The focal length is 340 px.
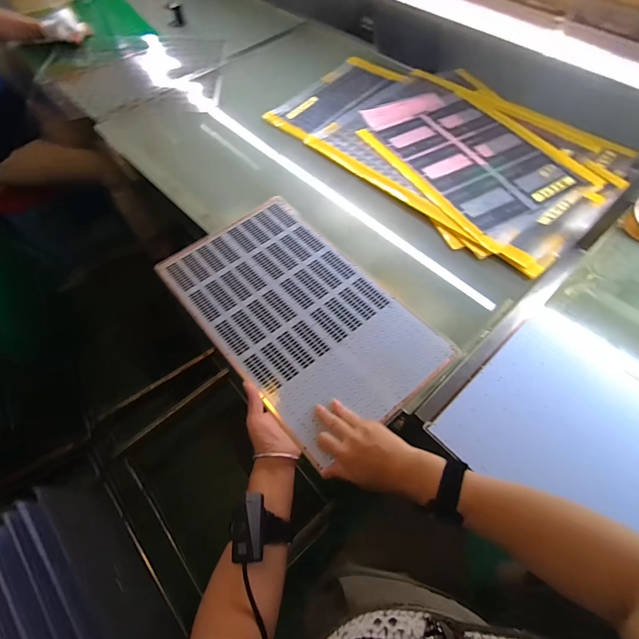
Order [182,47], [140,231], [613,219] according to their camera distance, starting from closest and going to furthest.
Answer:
[613,219]
[182,47]
[140,231]

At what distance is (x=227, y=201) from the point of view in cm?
80.7

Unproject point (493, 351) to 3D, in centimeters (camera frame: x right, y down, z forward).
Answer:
(28.5, 5.5, 57.7)

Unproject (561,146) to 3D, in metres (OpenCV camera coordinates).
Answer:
(0.559, -0.398, 0.845)

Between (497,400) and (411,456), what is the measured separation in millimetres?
223

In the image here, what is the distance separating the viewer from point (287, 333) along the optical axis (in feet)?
1.934

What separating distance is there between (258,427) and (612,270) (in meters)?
0.705

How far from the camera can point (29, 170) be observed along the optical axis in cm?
115.9

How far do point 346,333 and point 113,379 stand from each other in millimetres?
1142

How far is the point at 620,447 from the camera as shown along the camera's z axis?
0.611 meters

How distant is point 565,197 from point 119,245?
1451 millimetres

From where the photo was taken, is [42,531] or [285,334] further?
[42,531]

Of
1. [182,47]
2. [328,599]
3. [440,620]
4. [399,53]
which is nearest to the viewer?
[440,620]

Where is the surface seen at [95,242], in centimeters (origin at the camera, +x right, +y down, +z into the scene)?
(-86.2, -29.0, 130.4)

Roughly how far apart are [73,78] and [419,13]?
1.064 meters

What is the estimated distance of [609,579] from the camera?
0.263 meters

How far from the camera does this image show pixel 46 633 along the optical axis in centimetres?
61.8

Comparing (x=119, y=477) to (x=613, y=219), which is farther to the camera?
(x=119, y=477)

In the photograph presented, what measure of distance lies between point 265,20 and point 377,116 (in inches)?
21.01

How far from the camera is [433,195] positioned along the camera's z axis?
2.450ft

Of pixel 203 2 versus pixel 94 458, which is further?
pixel 203 2

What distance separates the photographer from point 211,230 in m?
0.715

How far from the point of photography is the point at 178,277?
2.125 feet
